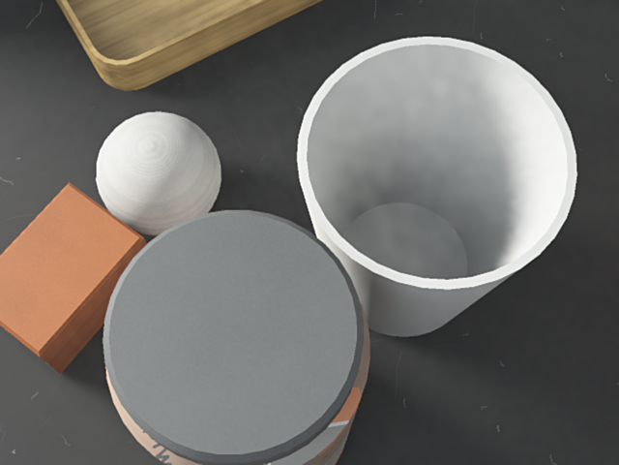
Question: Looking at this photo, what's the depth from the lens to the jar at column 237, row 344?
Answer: It's 238 mm away.

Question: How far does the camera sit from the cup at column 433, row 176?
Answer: Roughly 372 mm.

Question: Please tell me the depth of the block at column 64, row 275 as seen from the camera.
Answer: 350 mm from the camera.

